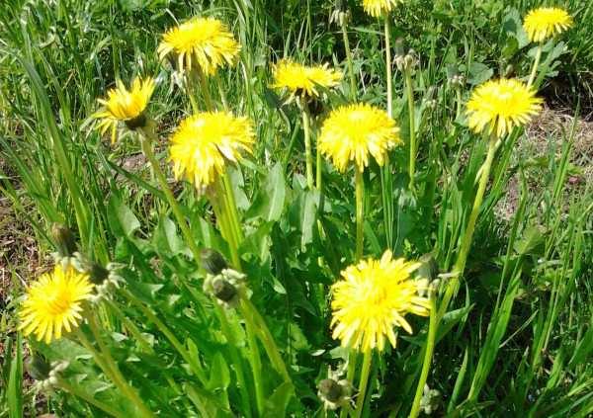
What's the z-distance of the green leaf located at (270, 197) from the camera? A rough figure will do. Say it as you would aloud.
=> Six hundred seventy-two millimetres
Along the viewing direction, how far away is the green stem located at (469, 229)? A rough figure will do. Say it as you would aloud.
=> Five hundred sixty-six millimetres
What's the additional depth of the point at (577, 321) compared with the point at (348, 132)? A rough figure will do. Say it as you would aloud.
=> One hundred forty-seven millimetres
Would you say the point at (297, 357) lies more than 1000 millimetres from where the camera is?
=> Nope
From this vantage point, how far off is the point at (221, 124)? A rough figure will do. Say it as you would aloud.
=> Five hundred sixty-three millimetres
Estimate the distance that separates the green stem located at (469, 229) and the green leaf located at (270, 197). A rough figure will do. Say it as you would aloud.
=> One hundred fifty-two millimetres
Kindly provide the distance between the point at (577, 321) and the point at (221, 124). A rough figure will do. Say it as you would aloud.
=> Two hundred ninety millimetres
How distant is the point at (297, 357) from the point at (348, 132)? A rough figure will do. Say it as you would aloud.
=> One hundred seventy-one millimetres
